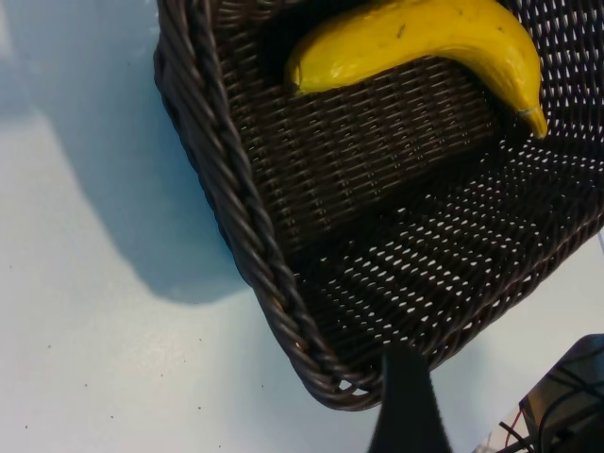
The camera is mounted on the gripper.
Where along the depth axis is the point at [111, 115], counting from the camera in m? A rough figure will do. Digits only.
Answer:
0.18
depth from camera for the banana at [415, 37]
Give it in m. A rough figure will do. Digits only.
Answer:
0.19
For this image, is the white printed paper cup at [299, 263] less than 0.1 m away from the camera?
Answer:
no white printed paper cup in this image
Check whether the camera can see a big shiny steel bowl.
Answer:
no
